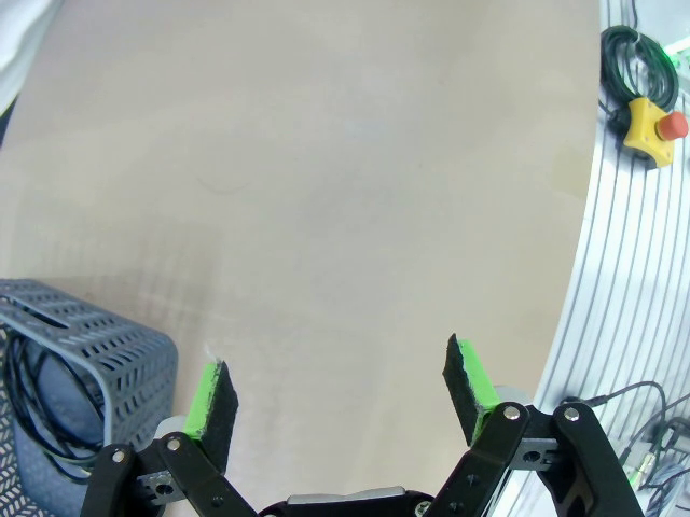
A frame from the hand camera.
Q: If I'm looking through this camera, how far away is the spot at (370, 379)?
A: About 30.6 cm from the camera.
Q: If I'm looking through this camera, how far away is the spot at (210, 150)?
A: About 30.1 cm from the camera.
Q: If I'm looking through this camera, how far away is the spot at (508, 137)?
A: About 30.3 cm from the camera.
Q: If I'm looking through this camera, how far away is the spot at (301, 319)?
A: About 30.5 cm from the camera.
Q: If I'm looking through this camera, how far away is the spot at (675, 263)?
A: About 45.2 cm from the camera.
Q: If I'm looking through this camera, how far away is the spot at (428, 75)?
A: About 30.1 cm from the camera.
